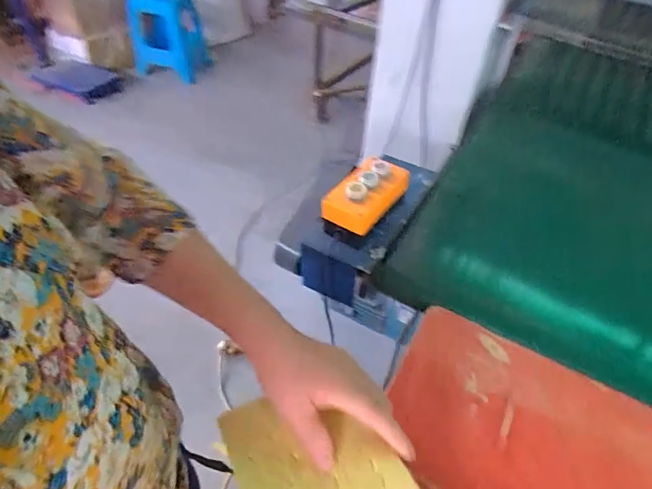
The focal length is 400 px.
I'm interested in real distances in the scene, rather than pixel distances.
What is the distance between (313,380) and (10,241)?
231 millimetres

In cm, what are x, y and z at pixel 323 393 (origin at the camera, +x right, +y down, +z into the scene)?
(-0.1, 12.7, 34.5)

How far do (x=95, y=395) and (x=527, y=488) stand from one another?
16.60 inches

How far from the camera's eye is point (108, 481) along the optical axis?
9.16 inches

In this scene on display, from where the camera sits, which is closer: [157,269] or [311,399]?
[311,399]

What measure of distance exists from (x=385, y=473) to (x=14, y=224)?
11.72 inches

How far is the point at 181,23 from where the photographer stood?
7.528ft

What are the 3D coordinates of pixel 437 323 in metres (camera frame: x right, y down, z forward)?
(0.159, 0.112, 0.557)

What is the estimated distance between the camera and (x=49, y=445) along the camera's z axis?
20.4 centimetres

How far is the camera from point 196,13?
2.41m

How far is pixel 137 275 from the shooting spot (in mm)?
383

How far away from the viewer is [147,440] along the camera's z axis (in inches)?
10.71

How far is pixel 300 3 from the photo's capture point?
2.07 meters

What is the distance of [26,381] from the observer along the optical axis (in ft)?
0.65

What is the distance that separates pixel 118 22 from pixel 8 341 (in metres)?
2.63

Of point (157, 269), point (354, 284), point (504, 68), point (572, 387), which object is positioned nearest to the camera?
point (157, 269)

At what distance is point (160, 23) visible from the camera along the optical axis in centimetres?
220.7

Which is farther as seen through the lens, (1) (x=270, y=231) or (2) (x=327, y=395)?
(1) (x=270, y=231)

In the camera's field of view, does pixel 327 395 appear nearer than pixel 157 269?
Yes

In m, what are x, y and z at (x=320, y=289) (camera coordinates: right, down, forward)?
(-0.007, 0.074, 0.671)

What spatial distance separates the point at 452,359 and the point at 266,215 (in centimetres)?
153.9

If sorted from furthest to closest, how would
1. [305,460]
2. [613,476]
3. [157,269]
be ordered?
[613,476], [157,269], [305,460]

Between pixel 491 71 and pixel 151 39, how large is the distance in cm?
186.7
